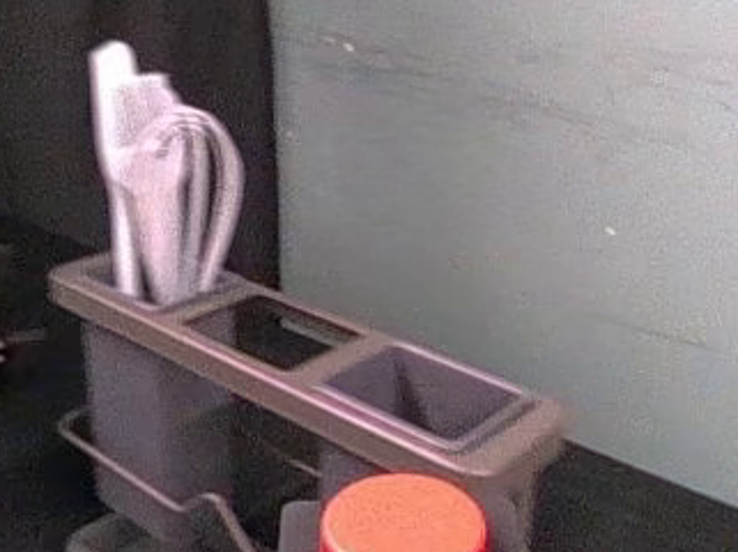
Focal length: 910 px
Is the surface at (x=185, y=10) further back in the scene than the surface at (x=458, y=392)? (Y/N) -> Y
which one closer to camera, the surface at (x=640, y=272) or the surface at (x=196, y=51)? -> the surface at (x=640, y=272)
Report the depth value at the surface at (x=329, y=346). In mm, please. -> approx. 372 mm
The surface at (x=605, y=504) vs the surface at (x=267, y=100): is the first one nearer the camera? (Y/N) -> Y
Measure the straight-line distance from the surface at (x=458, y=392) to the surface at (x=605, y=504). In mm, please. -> approx. 246 mm
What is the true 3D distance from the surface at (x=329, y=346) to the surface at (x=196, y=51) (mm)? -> approx. 712 mm
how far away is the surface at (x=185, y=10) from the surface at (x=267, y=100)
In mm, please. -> approx. 145 mm
